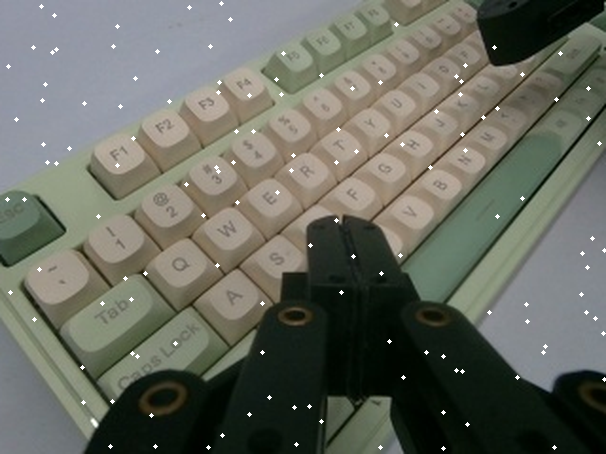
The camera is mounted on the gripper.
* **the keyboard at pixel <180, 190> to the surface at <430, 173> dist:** 0.09 metres
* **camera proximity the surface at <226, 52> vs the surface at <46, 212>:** The surface at <46, 212>
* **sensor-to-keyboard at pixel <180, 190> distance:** 0.14 metres
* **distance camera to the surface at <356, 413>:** 0.11 metres
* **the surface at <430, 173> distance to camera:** 0.16 metres
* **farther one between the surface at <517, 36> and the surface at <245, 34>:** The surface at <245, 34>
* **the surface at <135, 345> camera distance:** 0.12 metres
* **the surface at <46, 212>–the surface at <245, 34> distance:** 0.17 metres
